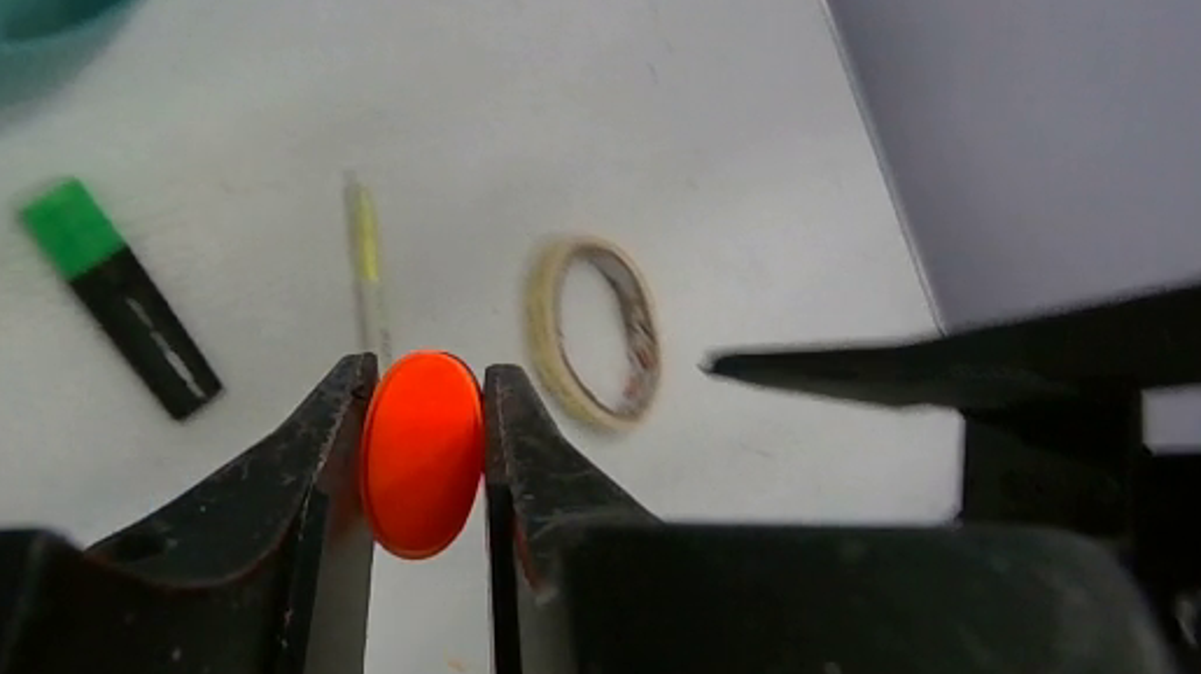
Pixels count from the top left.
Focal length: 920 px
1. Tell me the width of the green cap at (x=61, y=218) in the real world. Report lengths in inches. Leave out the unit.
1.0
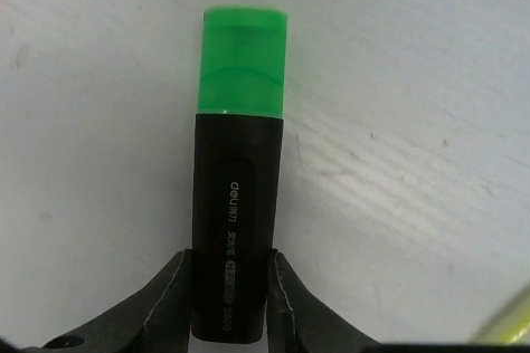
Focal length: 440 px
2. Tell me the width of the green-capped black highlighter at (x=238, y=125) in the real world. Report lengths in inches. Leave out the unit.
1.0
